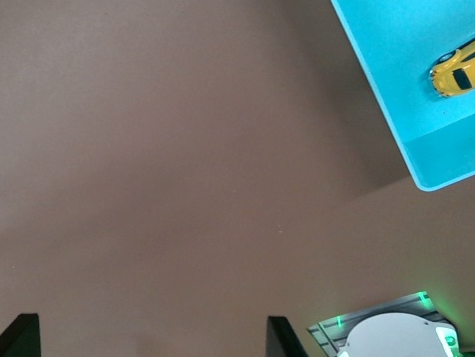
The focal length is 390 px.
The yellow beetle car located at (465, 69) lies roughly 43cm from the fingertips.
